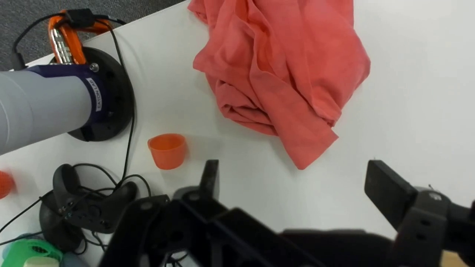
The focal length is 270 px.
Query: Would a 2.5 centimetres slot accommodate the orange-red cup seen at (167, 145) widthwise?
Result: No.
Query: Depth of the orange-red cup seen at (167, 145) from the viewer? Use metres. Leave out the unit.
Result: 0.458
